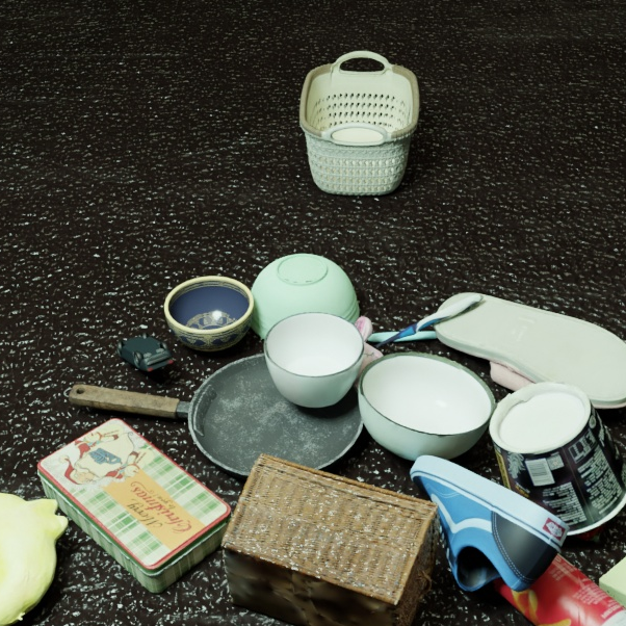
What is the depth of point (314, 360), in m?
1.07
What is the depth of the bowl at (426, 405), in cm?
107.7
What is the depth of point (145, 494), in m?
0.99
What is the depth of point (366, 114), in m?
1.44
